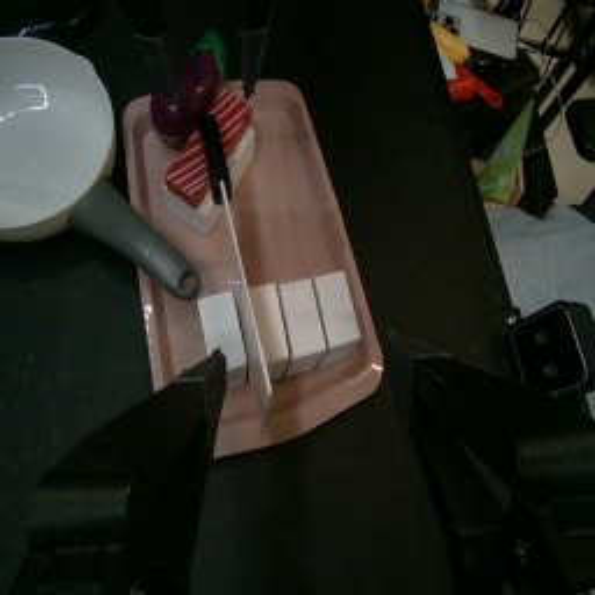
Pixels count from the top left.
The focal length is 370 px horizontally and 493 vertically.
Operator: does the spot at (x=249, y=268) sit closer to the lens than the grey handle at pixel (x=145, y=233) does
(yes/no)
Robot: no
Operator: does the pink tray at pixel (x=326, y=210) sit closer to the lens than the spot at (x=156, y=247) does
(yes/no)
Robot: no
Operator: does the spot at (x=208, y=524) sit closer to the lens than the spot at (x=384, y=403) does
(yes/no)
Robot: yes
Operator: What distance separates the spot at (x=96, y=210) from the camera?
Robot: 22.9 cm
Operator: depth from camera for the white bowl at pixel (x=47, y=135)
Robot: 26.2 cm
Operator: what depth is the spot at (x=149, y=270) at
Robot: 22.8 cm
